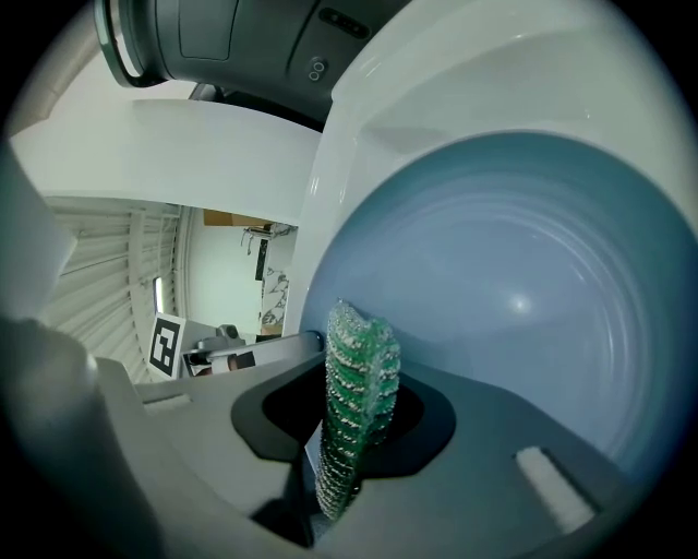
[request] Which has the larger distance to the camera, the spot at pixel (216, 262) or the spot at pixel (266, 358)? Tell me briefly.
[reply] The spot at pixel (216, 262) is more distant.
[request] Which sits closer to the camera, the spot at pixel (364, 380) or the spot at pixel (217, 294), in this frame? Tell me briefly.
[reply] The nearer one is the spot at pixel (364, 380).
[request] Which sits closer to the camera, the folded scrubber or the spot at pixel (247, 308), in this frame? Tell me briefly.
[reply] I'd say the folded scrubber.
